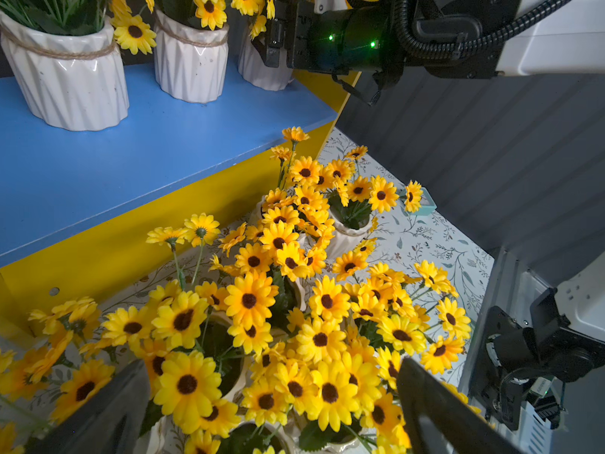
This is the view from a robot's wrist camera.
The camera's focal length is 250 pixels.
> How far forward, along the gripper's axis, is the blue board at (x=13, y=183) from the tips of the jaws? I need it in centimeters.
13.6 centimeters
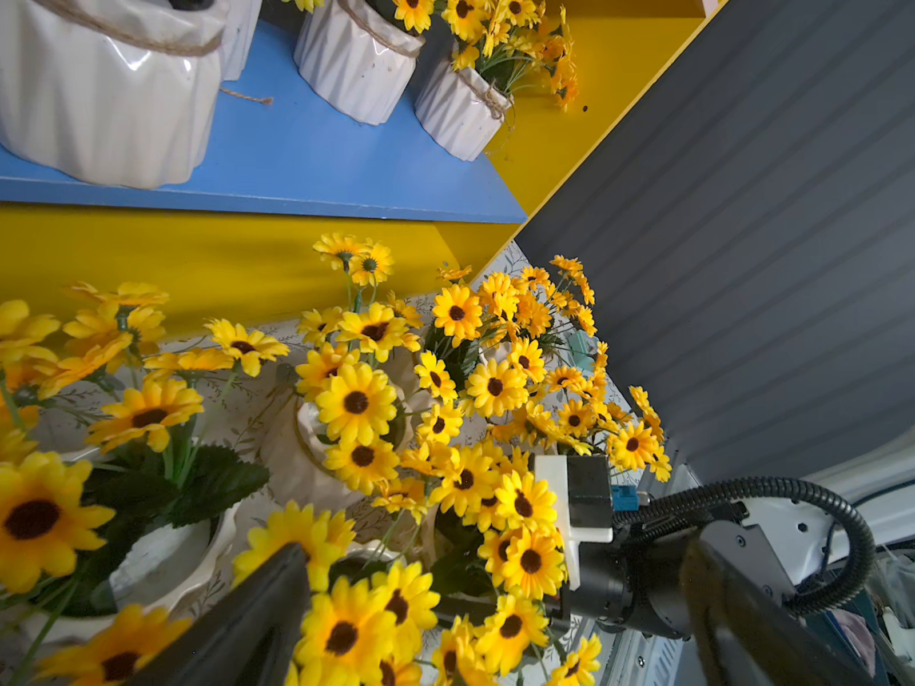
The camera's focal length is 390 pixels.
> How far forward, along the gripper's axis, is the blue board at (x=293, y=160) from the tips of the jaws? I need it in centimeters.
23.2 centimeters
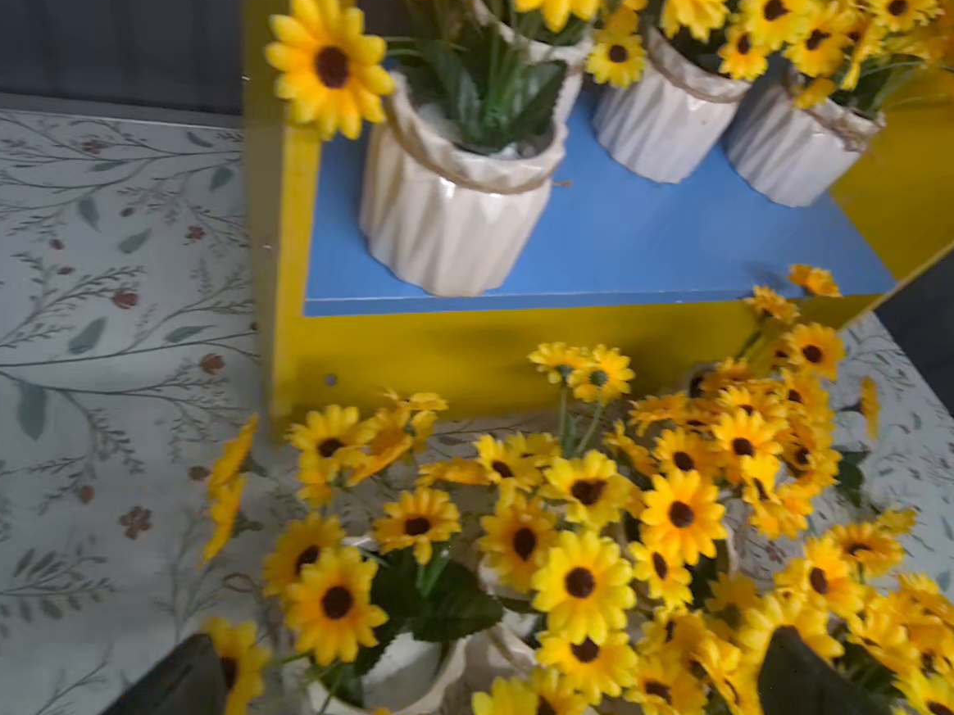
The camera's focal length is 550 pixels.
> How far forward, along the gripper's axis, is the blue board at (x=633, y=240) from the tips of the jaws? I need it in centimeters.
30.0 centimeters
